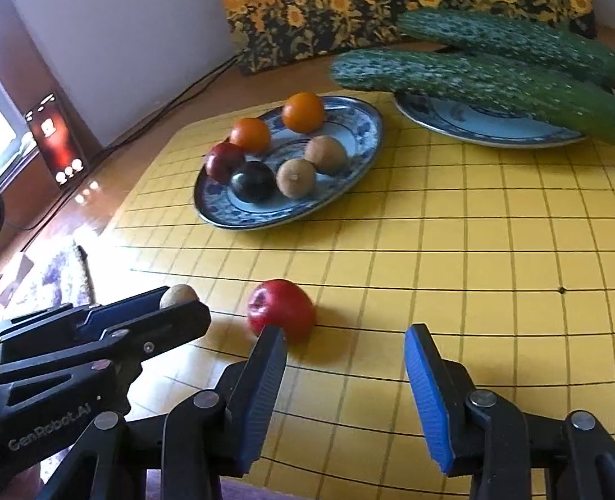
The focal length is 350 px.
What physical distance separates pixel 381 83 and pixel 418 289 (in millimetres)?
154

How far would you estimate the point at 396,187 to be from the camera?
0.667ft

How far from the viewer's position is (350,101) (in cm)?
25.9

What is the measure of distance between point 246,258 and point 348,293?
0.073 m

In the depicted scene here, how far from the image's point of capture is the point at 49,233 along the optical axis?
0.406 m

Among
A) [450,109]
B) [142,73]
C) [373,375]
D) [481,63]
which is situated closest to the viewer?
[373,375]

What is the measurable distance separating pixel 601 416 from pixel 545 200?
0.390 ft

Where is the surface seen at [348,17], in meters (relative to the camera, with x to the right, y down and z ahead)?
(0.044, -0.294, 0.365)

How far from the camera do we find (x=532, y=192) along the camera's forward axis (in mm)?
164

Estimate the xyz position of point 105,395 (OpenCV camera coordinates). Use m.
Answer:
(-0.066, 0.046, 0.090)

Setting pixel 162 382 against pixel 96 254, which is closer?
pixel 162 382

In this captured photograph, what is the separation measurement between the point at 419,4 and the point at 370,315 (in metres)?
0.382

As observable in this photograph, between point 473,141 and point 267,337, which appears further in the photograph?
point 473,141

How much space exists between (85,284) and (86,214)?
16.8 centimetres

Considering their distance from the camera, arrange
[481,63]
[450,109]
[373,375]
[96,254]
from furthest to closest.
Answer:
[96,254] > [450,109] > [481,63] > [373,375]

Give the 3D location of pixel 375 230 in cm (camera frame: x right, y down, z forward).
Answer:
(3.7, -1.1, 18.8)

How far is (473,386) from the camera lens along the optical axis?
3.18 inches

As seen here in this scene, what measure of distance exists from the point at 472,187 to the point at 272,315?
132 millimetres

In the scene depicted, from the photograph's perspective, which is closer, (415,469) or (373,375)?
(415,469)

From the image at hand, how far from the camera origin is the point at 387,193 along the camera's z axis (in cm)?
20.2

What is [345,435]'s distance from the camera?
12.8 centimetres

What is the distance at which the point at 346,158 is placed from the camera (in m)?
0.217

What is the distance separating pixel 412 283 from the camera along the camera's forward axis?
16.0 centimetres
